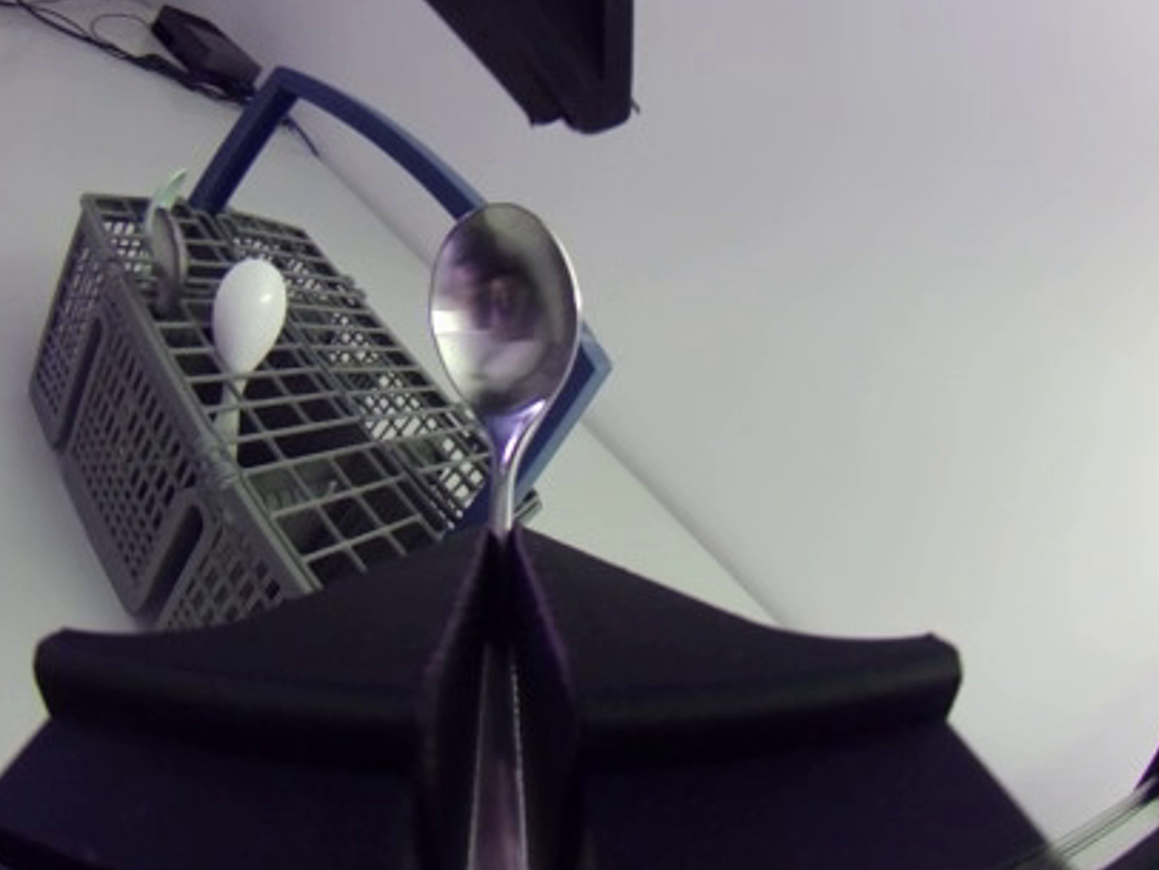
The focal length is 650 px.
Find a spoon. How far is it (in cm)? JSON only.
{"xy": [506, 289], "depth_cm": 11.2}
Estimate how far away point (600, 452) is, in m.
0.739
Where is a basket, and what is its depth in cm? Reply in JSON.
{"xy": [252, 492], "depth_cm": 18.5}
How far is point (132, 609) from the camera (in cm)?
23.0
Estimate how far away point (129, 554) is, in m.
0.228
